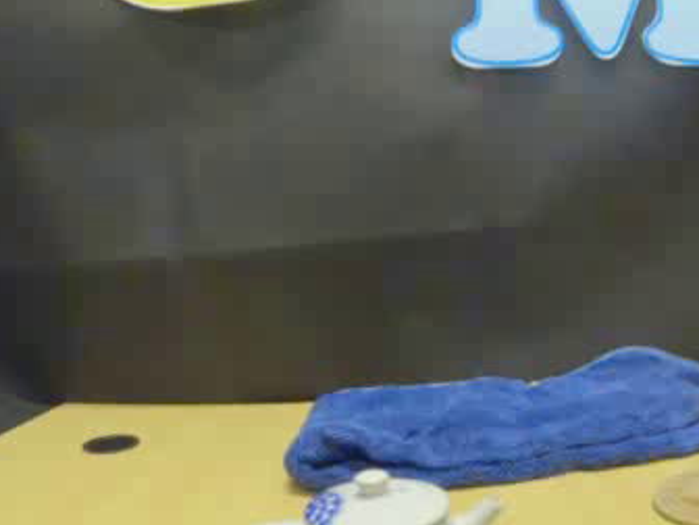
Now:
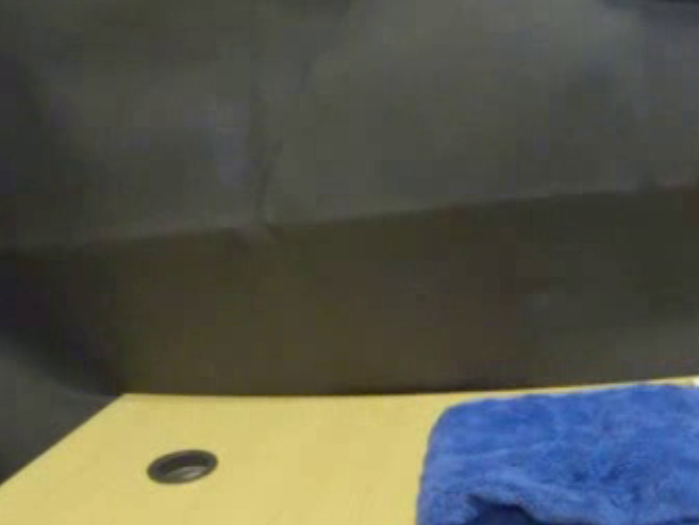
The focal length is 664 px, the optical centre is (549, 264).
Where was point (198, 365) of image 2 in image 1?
[127, 378]
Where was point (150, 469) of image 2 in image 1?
[78, 446]
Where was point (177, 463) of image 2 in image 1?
[102, 442]
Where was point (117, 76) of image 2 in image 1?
[74, 131]
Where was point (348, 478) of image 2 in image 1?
[241, 448]
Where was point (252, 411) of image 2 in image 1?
[170, 412]
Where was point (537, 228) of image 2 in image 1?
[400, 258]
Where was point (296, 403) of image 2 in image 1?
[206, 407]
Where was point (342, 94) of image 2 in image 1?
[248, 151]
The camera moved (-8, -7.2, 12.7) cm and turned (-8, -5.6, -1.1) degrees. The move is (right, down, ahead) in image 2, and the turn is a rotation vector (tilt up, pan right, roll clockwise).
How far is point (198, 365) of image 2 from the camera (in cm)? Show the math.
In image 1: (127, 378)
Lens distortion: too large to triangulate
Depth by eye ≈ 58.2 cm
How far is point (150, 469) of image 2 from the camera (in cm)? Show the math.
In image 1: (78, 446)
Lens distortion: too large to triangulate
Depth by eye ≈ 43.7 cm
